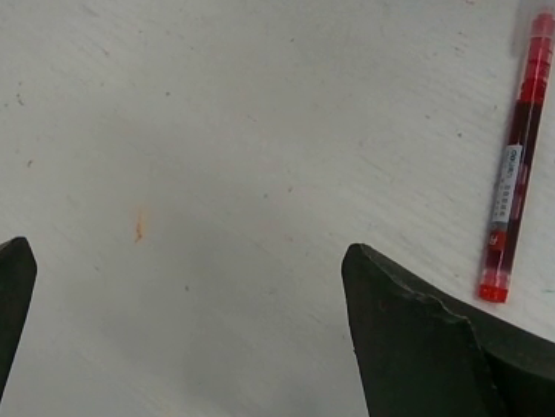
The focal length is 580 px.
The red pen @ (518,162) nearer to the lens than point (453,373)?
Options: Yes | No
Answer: No
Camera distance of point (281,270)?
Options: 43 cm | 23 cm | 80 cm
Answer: 23 cm
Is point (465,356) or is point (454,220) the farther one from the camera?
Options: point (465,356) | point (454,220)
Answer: point (454,220)
